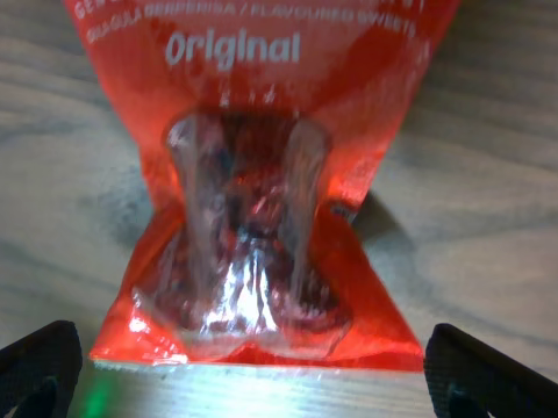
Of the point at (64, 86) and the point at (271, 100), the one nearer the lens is the point at (271, 100).
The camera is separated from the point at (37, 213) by 14.0 centimetres.
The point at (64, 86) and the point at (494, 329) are 20.0 centimetres apart.
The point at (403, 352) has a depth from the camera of 11.4 centimetres.
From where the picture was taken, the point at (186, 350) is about 10.2 centimetres away.
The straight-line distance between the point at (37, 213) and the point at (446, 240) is 16.1 centimetres.
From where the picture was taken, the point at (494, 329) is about 17.5 centimetres away.
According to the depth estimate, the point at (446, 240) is 15.3 centimetres from the camera.
